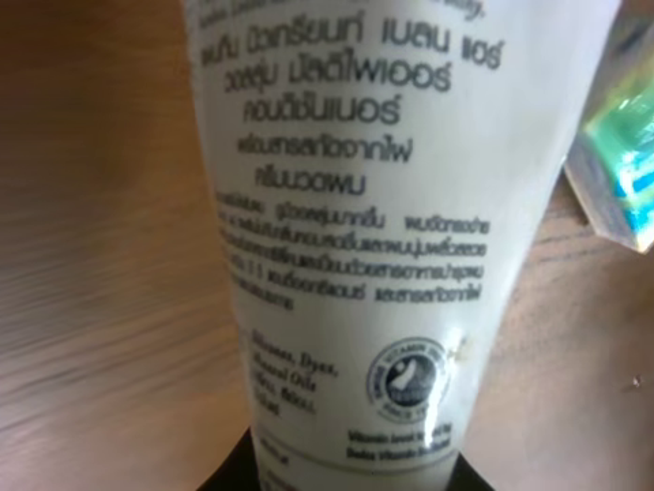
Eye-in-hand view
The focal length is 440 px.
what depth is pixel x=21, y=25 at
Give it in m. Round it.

0.13 metres.

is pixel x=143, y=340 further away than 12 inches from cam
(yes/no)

No.

